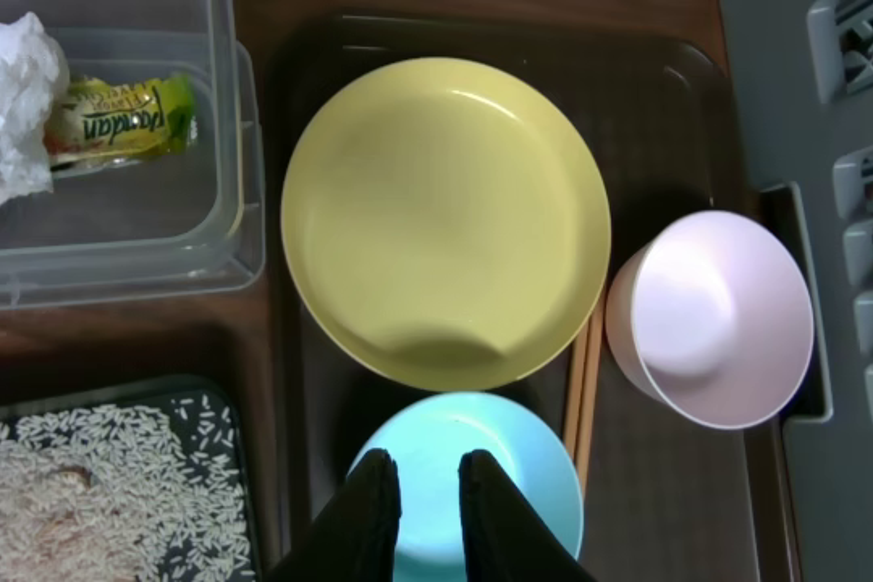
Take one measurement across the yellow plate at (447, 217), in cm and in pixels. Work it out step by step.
Actual size ≈ 18.4 cm
Opposite edges: (283, 224), (608, 224)
Apparent size = 608 − 283 = 325 px
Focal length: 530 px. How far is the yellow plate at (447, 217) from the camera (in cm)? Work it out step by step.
Depth = focal length × actual size / apparent size = 530 × 18.4 / 325 = 30.0 cm
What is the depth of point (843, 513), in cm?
30.8
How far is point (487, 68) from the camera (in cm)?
29.8
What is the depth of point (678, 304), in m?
0.325
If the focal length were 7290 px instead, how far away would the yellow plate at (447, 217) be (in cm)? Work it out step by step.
Depth = focal length × actual size / apparent size = 7290 × 18.4 / 325 = 412.7 cm
